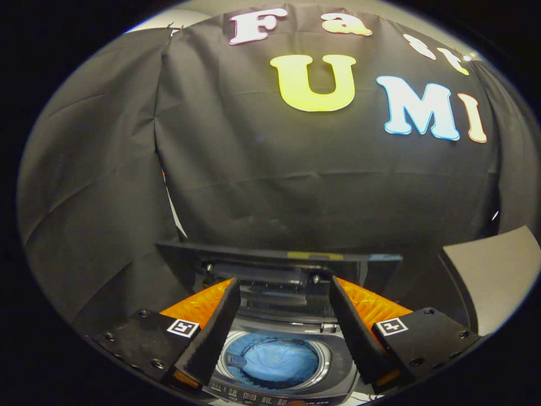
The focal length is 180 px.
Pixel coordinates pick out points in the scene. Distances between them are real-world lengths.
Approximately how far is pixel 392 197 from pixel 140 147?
1.024 m

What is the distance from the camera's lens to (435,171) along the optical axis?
54.9 cm

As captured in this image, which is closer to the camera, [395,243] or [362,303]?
[362,303]

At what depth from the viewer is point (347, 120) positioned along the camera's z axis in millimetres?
598

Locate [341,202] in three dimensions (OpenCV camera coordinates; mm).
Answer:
(292, -6, 720)

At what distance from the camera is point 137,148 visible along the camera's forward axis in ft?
1.680

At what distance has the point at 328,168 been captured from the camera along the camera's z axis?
0.680 m

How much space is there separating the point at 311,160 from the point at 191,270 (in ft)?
1.938

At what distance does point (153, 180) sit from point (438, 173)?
1.171 metres

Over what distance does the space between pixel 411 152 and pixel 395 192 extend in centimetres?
21.1

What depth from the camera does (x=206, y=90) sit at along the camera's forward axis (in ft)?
1.828

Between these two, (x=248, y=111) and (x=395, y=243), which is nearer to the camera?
(x=248, y=111)

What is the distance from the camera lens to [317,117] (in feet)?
2.016

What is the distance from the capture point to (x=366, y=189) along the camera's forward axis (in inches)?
26.75

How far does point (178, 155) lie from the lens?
2.066 feet

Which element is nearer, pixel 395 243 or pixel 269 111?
pixel 269 111

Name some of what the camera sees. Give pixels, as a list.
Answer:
- washing machine [283, 388]

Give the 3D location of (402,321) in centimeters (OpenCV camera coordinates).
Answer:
(6.3, 6.6, 5.3)
